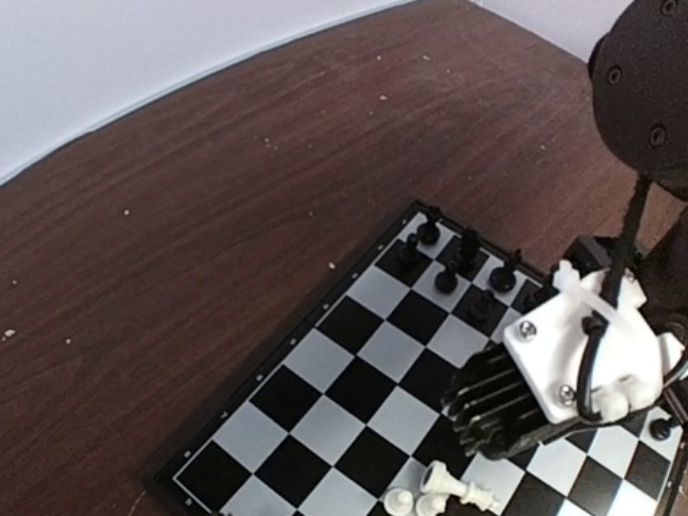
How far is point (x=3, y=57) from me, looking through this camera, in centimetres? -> 35.2
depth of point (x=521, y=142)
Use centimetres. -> 46.5
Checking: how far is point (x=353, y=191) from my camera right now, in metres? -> 0.405
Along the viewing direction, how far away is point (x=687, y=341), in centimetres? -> 15.0
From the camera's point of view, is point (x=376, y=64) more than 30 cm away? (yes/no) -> yes
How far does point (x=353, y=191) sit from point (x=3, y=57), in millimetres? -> 353
